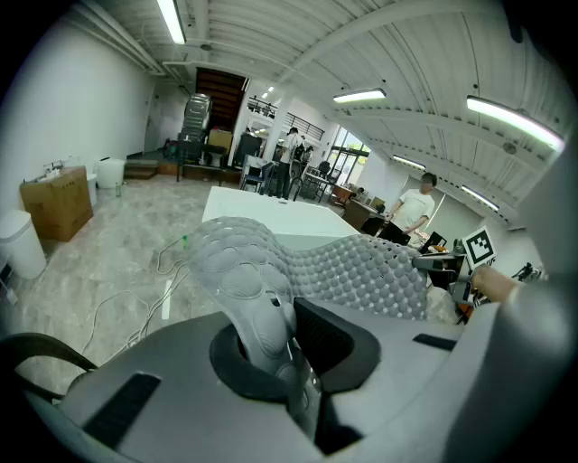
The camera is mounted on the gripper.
Prompt: Which of the surface at 382,127 and the surface at 328,137 is the camera farther from?
A. the surface at 382,127 B. the surface at 328,137
Response: B

Prompt: From where this photo was taken, how far away is the surface at 174,143?
A. 2.7 m B. 1.2 m C. 4.0 m D. 1.8 m
Response: A

Prompt: Would the surface at 320,196 be farther from the viewpoint than the surface at 287,242?
A. No B. Yes
Response: B

